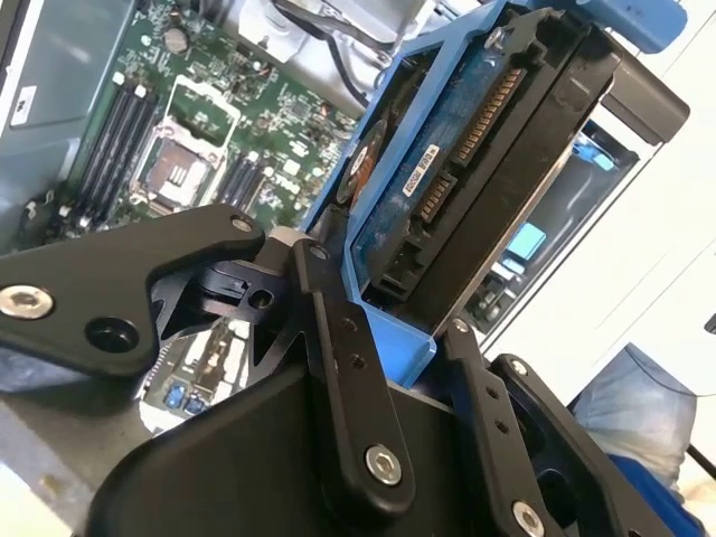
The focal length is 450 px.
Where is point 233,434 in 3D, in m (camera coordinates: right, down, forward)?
(-0.019, 0.026, 0.067)

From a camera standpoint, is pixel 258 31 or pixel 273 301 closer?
pixel 273 301

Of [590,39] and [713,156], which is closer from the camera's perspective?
[590,39]

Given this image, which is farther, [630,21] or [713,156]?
[713,156]

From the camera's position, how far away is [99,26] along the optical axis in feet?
1.192

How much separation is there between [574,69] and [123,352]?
110 mm

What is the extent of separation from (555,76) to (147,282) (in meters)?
0.100

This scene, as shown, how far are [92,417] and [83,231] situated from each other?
499 millimetres

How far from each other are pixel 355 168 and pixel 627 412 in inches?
41.63

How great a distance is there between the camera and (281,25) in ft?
1.118

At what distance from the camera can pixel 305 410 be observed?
78 mm

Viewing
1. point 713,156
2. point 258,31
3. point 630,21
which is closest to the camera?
point 630,21

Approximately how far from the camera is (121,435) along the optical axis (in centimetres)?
6.3

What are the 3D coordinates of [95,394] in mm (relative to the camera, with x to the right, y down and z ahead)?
(-37, 18, 63)

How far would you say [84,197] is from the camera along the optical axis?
468 millimetres

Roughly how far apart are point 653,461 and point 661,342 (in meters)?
0.409

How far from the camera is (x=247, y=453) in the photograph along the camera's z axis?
0.066 meters

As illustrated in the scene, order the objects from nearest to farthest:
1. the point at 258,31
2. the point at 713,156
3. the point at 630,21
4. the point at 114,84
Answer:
the point at 630,21 → the point at 258,31 → the point at 114,84 → the point at 713,156

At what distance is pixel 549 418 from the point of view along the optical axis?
10.4 centimetres

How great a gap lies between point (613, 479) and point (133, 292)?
101 mm

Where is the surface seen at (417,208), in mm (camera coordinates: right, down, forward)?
(16, -15, 118)

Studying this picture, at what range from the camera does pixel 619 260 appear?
57.3cm

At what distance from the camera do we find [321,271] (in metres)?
0.113
